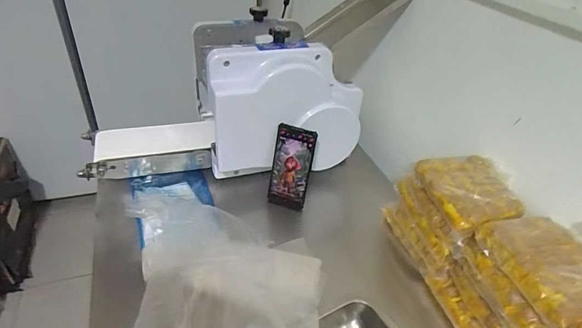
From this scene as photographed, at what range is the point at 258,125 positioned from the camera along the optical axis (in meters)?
0.769

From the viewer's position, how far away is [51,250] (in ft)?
4.969

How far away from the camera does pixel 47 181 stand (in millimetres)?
1856

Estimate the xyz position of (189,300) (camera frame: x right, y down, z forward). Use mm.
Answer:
(-153, 205, 565)

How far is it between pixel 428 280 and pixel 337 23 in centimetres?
54.1

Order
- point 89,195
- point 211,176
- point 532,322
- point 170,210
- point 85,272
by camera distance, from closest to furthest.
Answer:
point 532,322
point 170,210
point 211,176
point 85,272
point 89,195

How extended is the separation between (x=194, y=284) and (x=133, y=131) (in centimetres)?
38.8

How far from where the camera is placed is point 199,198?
77.6 centimetres

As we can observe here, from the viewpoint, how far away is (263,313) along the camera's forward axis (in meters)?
0.529

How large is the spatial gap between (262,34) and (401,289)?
57.6 cm

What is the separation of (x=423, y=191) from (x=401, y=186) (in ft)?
0.220

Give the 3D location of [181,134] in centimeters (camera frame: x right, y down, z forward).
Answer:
(-23.2, -6.2, 79.7)

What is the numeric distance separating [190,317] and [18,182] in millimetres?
1344

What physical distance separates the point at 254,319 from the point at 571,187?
0.481 meters

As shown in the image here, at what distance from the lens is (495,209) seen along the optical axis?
0.555 m

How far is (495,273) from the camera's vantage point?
1.641ft

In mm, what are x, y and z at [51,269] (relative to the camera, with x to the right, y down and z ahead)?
(-944, 414, 1484)

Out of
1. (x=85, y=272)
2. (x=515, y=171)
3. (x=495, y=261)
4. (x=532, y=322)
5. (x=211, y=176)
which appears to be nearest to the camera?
(x=532, y=322)

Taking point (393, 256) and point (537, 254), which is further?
point (393, 256)

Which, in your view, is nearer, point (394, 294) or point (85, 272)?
point (394, 294)

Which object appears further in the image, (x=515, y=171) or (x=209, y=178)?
(x=209, y=178)

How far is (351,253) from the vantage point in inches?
31.13

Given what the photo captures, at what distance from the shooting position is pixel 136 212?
0.635m
